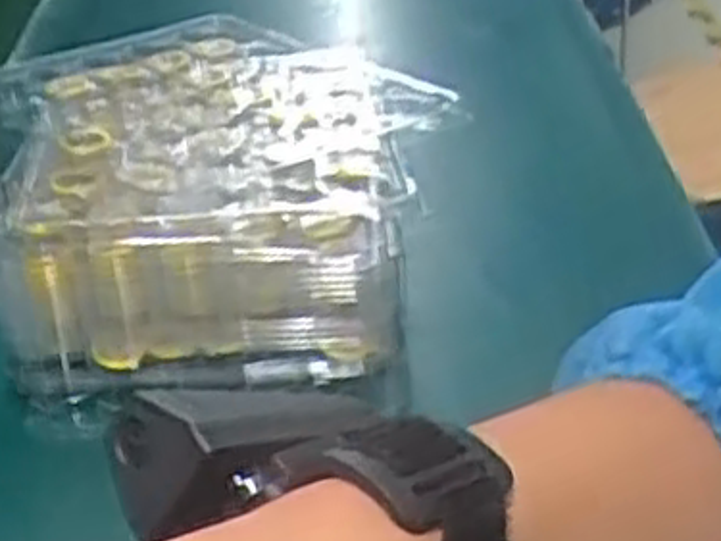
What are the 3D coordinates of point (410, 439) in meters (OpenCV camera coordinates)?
(0.011, 0.037, 0.268)

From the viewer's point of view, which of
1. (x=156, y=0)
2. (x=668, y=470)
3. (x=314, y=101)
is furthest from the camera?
(x=156, y=0)

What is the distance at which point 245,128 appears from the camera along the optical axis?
484 millimetres

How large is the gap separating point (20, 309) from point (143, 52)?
6.30 inches

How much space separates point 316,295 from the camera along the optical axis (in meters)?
0.44

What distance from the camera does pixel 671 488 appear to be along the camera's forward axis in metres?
0.30

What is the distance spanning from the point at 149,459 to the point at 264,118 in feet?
0.77

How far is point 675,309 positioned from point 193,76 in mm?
278

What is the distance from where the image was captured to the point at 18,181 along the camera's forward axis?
0.45m

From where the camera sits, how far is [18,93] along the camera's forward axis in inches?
20.47

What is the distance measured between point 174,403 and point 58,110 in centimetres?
13.4

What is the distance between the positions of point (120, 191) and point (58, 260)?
0.111 feet

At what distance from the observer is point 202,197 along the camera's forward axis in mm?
433

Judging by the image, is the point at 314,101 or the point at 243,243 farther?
the point at 314,101

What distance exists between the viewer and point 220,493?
0.922 ft

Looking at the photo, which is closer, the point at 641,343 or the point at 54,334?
the point at 641,343

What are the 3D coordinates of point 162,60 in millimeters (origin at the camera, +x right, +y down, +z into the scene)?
(-88, -93, 550)

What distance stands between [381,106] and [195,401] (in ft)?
0.45

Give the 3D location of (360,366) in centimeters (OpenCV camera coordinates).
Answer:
(0.0, 3.5, 45.4)

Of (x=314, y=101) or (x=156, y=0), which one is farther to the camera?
(x=156, y=0)

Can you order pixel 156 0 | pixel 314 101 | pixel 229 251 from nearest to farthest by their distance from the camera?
pixel 229 251 < pixel 314 101 < pixel 156 0

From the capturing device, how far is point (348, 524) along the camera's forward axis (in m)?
0.24

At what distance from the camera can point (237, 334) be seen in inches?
17.56
